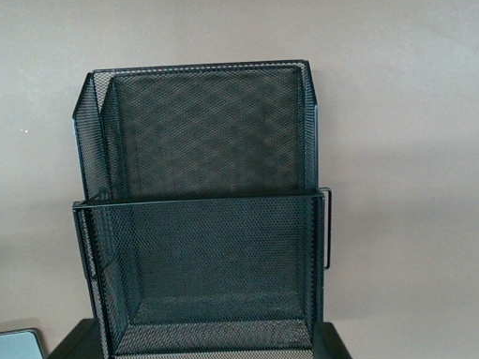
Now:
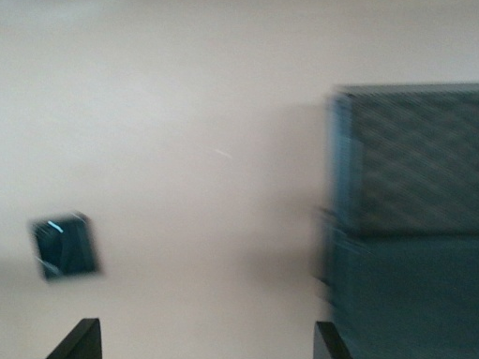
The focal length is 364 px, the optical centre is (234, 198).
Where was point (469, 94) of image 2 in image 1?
[221, 68]
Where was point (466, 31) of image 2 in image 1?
[214, 11]
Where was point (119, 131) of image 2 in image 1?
out of view
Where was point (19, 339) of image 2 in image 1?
out of view
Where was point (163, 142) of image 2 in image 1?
out of view
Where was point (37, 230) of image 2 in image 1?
out of view
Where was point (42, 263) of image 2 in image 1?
out of view
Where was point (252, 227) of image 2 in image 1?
[53, 192]
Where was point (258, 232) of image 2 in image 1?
[59, 197]
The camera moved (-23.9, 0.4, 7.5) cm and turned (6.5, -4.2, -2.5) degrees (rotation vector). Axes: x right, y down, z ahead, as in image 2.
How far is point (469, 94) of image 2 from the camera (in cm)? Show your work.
Same point in image 1: (221, 68)
Lens distortion: small
Corrected for the turn = (221, 68) rotated by (-6.5, 4.2, 2.5) degrees = (252, 113)
Disparity in x = 252 − 469 = -217 px
Pixels from centre = 252 − 234 = 18 px
Depth = (focal length × move right − pixels from centre × move ahead) / disparity = (364 × (-23.9) − 18 × 7.5) / (-217) = (-8699.6 − 135) / (-217) = -8834.6 / (-217) = 40.7 cm
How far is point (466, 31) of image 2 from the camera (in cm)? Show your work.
Same point in image 1: (214, 11)
Lens distortion: small
Corrected for the turn = (214, 11) rotated by (-6.5, 4.2, 2.5) degrees = (248, 61)
Disparity in x = 248 − 466 = -218 px
Pixels from centre = 248 − 234 = 14 px
Depth = (focal length × move right − pixels from centre × move ahead) / disparity = (364 × (-23.9) − 14 × 7.5) / (-218) = (-8699.6 − 105) / (-218) = -8804.6 / (-218) = 40.4 cm
